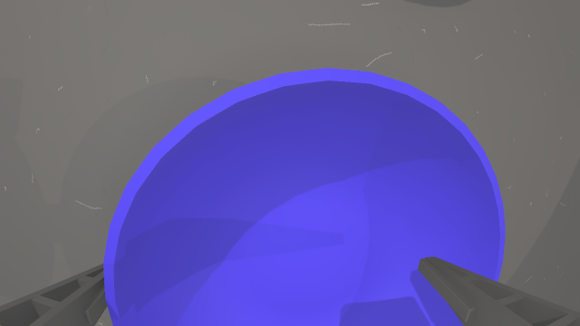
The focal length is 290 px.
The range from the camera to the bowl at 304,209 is 10.3 centimetres.
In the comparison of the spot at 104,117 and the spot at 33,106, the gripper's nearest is the spot at 104,117.
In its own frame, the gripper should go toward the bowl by 1.0 centimetres to the right and 1.3 centimetres up.
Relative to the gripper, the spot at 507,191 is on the right.
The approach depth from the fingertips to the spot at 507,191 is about 3.8 centimetres.
